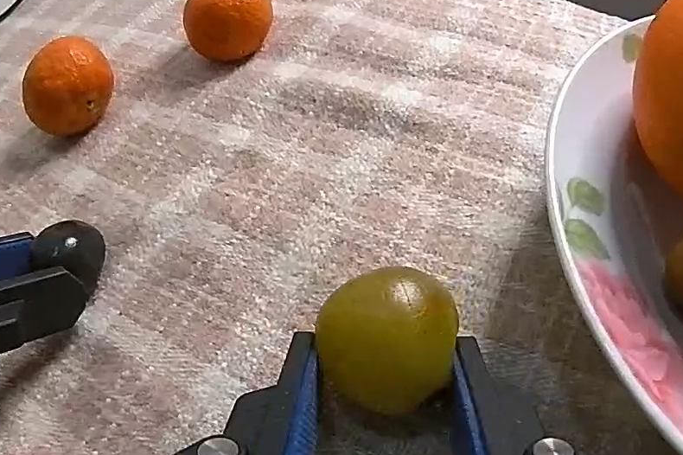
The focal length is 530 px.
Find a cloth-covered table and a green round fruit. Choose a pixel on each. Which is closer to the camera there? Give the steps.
Cloth-covered table: at (374, 118), depth ≈ 18.1 cm
Green round fruit: at (386, 340), depth ≈ 10.6 cm
Compare the depths: 10.6 < 18.1
Closer: green round fruit
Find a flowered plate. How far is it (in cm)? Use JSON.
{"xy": [556, 169], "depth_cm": 12.1}
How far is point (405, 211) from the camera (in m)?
0.16
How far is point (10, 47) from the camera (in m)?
0.24
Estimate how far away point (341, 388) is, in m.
0.11
